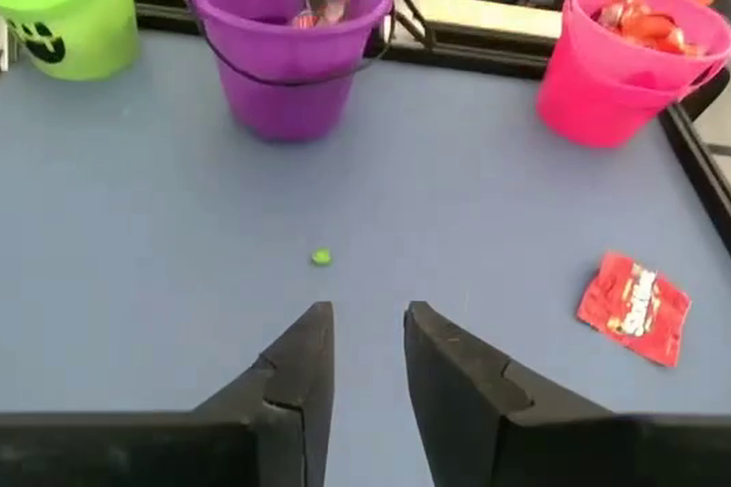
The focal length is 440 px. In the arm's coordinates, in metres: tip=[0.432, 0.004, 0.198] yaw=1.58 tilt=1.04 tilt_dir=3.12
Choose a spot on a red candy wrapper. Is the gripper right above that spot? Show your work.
Red candy wrapper: at (633, 307)
Spot straight below the gripper: (327, 482)
Error right in the picture ≈ 0.241 m
Error up in the picture ≈ 0.126 m
Picture right, in the arm's axes = (cos(yaw), sin(yaw)) = (cos(1.58), sin(1.58)) = (-0.009, 1.000)
Picture up, in the arm's axes = (-sin(yaw), cos(yaw)) = (-1.000, -0.009)
Move = error right × picture right + error up × picture up = 0.241 × (-0.009, 1.000) + 0.126 × (-1.000, -0.009) = (-0.128, 0.240) m
Target = tip + move = (0.432, 0.004) + (-0.128, 0.240) = (0.304, 0.244) m
Distance to move = √((-0.128)² + 0.240²) = 0.272 m
Lined up (within 0.02 m)? 0.272 ≥ 0.02, so no
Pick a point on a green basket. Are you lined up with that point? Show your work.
Green basket: at (74, 29)
Spot straight below the gripper: (327, 482)
Error right in the picture ≈ -0.243 m
Error up in the picture ≈ 0.352 m
Picture right, in the arm's axes = (cos(yaw), sin(yaw)) = (cos(1.58), sin(1.58)) = (-0.009, 1.000)
Picture up, in the arm's axes = (-sin(yaw), cos(yaw)) = (-1.000, -0.009)
Move = error right × picture right + error up × picture up = -0.243 × (-0.009, 1.000) + 0.352 × (-1.000, -0.009) = (-0.350, -0.246) m
Target = tip + move = (0.432, 0.004) + (-0.350, -0.246) = (0.082, -0.242) m
Distance to move = √((-0.350)² + (-0.246)²) = 0.428 m
Lined up (within 0.02 m)? 0.428 ≥ 0.02, so no
